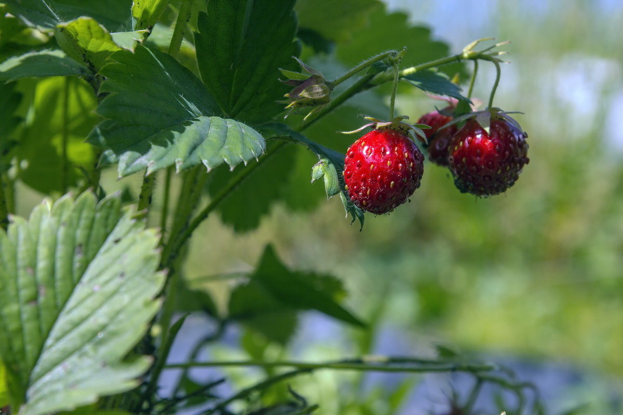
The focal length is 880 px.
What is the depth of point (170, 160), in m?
0.169
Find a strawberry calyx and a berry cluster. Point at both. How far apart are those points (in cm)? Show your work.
Strawberry calyx: at (395, 127), depth ~ 19.4 cm
Berry cluster: at (446, 145), depth ~ 21.3 cm
Difference across the image ~ 1.4 cm
Depth difference = 21.3 - 19.4 = 1.9 cm
Total distance = sqrt(difference across the image**2 + depth difference**2) = sqrt(1.4**2 + 1.9**2) = 2.4 cm
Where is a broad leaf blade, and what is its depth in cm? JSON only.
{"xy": [164, 118], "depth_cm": 17.7}
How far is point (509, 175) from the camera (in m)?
0.203
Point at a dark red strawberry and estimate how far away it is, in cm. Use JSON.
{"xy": [382, 170], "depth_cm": 18.3}
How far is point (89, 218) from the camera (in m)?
0.168
